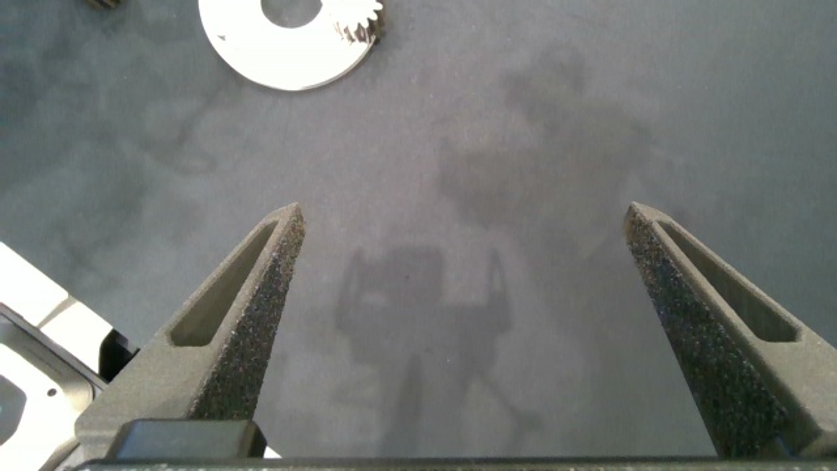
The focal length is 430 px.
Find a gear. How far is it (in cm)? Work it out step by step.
Position in the image: (368, 28)
Opposite edges: (332, 21), (382, 21)
Apparent size = 382 − 332 = 50 px
Real size ≈ 3.5 cm
Depth = focal length × real size / apparent size = 430 × 3.5 / 50 = 30.1 cm
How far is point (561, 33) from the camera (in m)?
0.328
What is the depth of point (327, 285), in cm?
32.2
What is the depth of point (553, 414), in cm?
32.3
